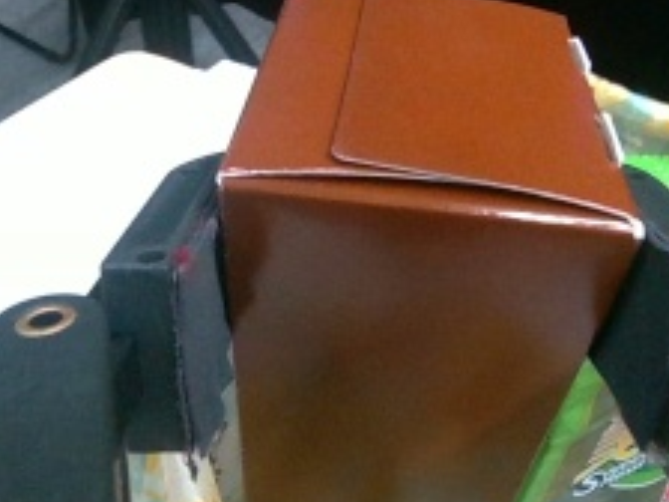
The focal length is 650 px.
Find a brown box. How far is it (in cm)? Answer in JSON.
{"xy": [434, 231], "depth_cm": 7.9}
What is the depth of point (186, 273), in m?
0.075
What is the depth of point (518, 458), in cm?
10.7
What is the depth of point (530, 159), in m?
0.084
